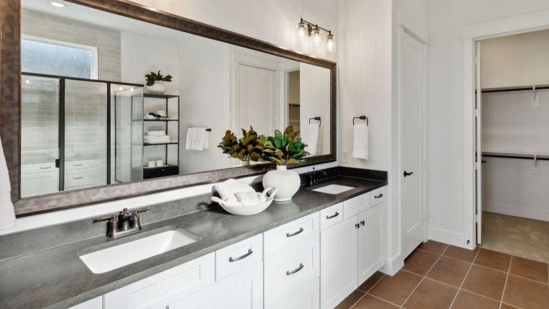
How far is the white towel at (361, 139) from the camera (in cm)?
288.5
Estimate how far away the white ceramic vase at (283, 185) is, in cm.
210.0
